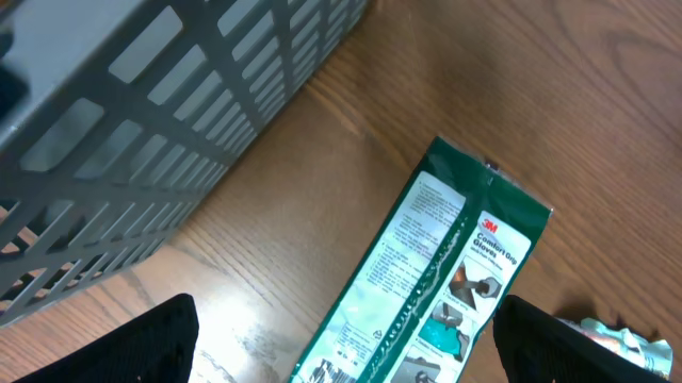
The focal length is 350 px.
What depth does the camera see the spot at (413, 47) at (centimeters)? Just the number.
35.4

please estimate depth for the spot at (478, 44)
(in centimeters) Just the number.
35.9

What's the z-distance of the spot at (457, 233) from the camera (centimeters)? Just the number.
32.7

